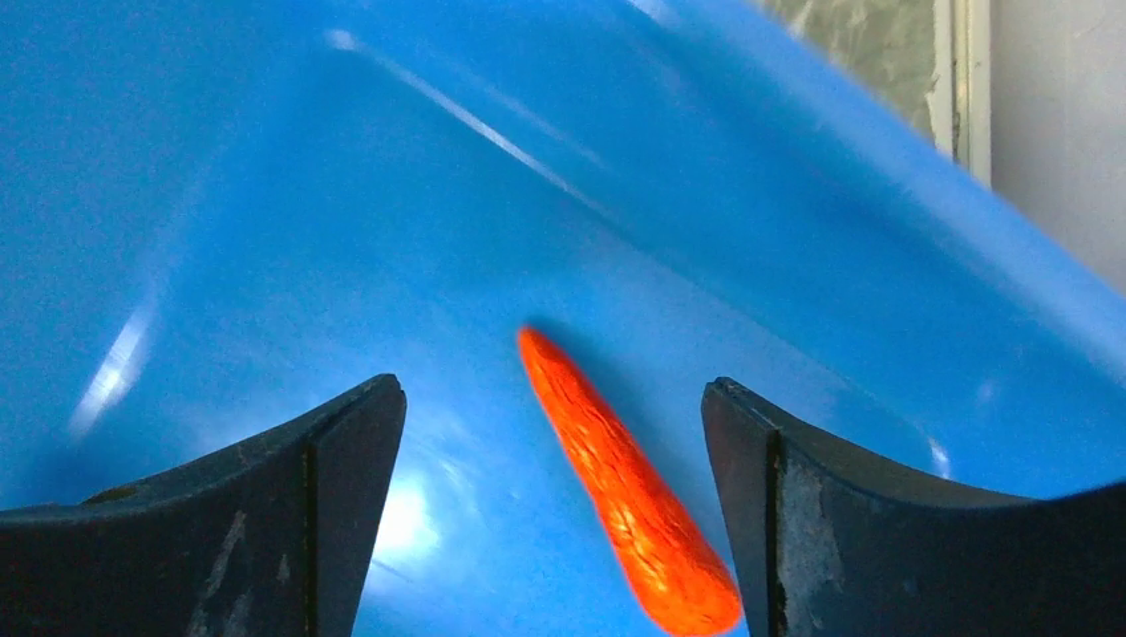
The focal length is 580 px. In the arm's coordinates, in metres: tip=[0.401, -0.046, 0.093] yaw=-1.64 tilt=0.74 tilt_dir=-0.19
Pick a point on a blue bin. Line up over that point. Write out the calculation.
Blue bin: at (329, 186)
Where the gripper would land: (538, 336)
Offset right in the image ≈ -0.078 m
Offset up in the image ≈ 0.059 m
Image right, in the arm's axes = (cos(yaw), sin(yaw)) = (cos(-1.64), sin(-1.64)) = (-0.069, -0.998)
Image up, in the arm's axes = (-sin(yaw), cos(yaw)) = (0.998, -0.069)
Move = offset right × image right + offset up × image up = -0.078 × (-0.069, -0.998) + 0.059 × (0.998, -0.069) = (0.064, 0.074) m
New position = tip + move = (0.401, -0.046) + (0.064, 0.074) = (0.465, 0.028) m
Length of the move = √(0.064² + 0.074²) = 0.098 m
Already lined up (within 0.02 m)? 0.098 ≥ 0.02, so no
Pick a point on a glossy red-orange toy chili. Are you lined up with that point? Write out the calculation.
Glossy red-orange toy chili: at (677, 576)
Where the gripper would land: (538, 336)
Offset right in the image ≈ 0.051 m
Offset up in the image ≈ -0.091 m
Image right, in the arm's axes = (cos(yaw), sin(yaw)) = (cos(-1.64), sin(-1.64)) = (-0.069, -0.998)
Image up, in the arm's axes = (-sin(yaw), cos(yaw)) = (0.998, -0.069)
Move = offset right × image right + offset up × image up = 0.051 × (-0.069, -0.998) + (-0.091) × (0.998, -0.069) = (-0.094, -0.045) m
New position = tip + move = (0.401, -0.046) + (-0.094, -0.045) = (0.307, -0.091) m
Length of the move = √((-0.094)² + (-0.045)²) = 0.104 m
Lined up (within 0.02 m)? 0.104 ≥ 0.02, so no
